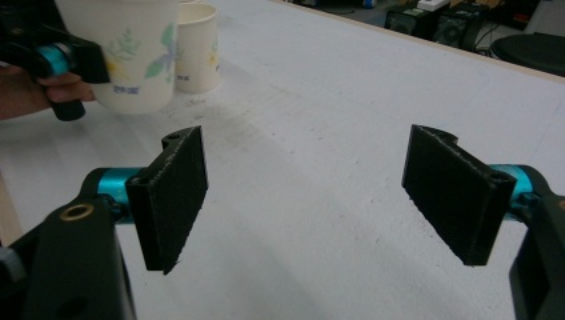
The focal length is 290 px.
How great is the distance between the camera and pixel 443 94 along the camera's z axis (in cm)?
32.4

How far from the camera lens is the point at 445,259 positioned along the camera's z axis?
0.594 feet

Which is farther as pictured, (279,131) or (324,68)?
(324,68)

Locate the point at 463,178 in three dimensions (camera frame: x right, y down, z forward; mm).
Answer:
(51, 5, 82)

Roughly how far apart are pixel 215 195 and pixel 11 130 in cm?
23.9

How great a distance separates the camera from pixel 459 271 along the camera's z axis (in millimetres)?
175

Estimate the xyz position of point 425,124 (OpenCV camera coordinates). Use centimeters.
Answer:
(14.0, -3.4, 28.3)

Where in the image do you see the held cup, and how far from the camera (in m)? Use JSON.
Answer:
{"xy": [127, 54], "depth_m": 0.165}

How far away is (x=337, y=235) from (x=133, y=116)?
9.47 inches

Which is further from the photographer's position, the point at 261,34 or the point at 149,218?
the point at 261,34

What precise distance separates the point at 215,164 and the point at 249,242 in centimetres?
8.2

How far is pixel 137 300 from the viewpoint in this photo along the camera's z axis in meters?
0.165

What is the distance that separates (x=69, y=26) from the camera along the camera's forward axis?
157 millimetres

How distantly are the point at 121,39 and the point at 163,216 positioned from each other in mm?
129

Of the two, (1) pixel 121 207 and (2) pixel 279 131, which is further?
(2) pixel 279 131

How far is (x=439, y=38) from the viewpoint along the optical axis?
1.523 metres

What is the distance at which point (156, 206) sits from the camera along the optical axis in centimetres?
7.2

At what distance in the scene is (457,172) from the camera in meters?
0.084
